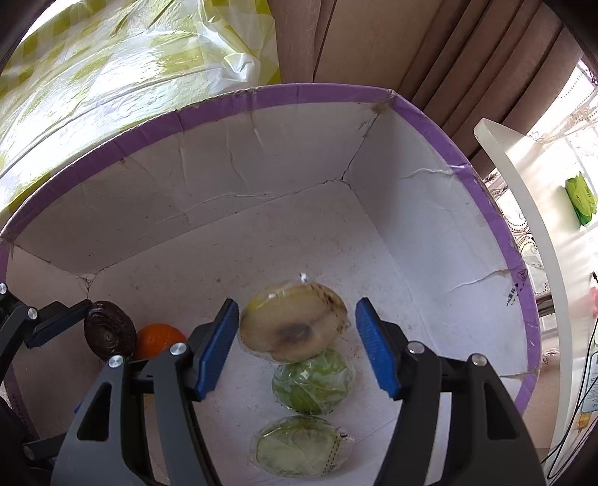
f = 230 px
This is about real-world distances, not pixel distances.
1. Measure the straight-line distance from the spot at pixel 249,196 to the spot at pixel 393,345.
15.9 cm
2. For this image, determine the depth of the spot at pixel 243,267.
18.5 cm
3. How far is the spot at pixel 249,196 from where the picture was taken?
19.1 cm
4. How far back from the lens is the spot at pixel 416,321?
19.0 cm
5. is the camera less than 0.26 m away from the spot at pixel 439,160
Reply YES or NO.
YES
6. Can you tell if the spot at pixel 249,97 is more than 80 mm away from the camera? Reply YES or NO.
YES
